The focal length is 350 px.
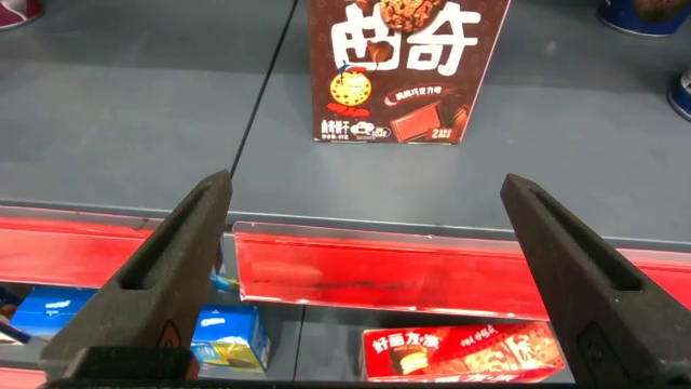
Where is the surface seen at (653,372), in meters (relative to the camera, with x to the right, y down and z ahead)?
(0.055, 0.031, 0.062)

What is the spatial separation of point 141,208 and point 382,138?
5.64 inches

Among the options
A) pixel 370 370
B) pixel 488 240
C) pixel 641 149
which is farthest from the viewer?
pixel 370 370

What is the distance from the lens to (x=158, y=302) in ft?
0.230

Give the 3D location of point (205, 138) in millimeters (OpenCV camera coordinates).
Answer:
(-88, -35, 224)

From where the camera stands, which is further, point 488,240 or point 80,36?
point 80,36

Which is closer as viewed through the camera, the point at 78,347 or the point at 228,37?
the point at 78,347

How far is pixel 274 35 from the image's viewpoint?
0.983 feet

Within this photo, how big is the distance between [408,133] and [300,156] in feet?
0.222

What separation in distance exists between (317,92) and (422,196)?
8.2 centimetres

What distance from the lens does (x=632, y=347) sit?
66 mm

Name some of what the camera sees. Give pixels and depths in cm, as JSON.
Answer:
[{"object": "red shelf-edge strip", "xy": [432, 276], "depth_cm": 18.8}, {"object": "red box", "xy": [465, 351], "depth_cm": 45.5}, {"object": "blue box", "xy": [231, 336], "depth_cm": 52.1}, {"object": "brown cookie box", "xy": [404, 65], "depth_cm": 18.4}]

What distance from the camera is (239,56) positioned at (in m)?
0.280

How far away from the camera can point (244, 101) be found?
9.74 inches

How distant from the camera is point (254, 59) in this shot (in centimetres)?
27.7

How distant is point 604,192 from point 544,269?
14.2 centimetres

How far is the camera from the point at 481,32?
0.169 m

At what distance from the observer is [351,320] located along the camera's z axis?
588 mm
